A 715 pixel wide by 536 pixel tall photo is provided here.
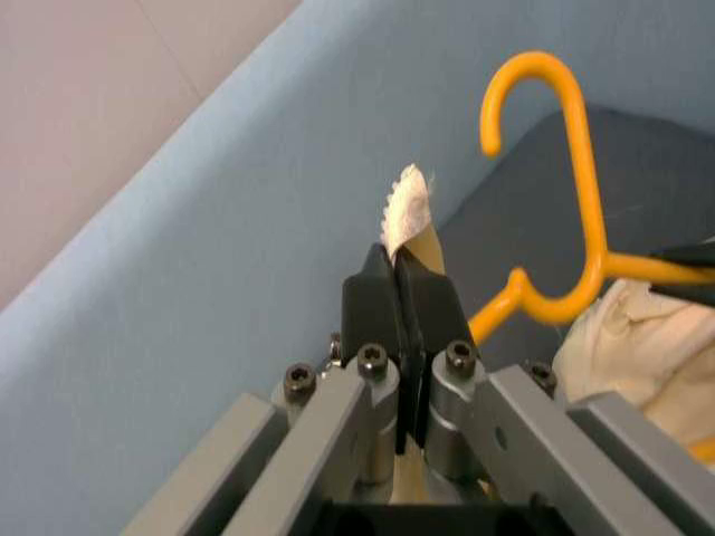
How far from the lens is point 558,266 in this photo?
0.577m

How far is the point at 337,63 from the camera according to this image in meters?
0.501

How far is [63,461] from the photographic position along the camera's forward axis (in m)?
0.490

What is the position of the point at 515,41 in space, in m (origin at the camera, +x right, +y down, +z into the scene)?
(0.281, -0.300, 0.633)

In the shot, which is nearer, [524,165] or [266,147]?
[266,147]

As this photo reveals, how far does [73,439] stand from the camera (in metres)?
0.485

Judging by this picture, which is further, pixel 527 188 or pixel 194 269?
pixel 527 188

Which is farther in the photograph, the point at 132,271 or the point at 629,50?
the point at 629,50

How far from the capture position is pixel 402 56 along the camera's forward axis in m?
0.541

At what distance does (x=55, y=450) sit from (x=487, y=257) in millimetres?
686

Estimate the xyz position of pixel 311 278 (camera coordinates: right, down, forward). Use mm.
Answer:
(-74, 11, 618)

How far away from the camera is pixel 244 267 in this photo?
53.8 cm

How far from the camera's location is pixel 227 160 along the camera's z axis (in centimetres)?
48.2

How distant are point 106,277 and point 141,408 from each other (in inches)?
6.51

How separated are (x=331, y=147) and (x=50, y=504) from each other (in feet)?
1.794

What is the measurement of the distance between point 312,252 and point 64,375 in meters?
0.349

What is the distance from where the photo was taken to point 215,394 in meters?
0.594
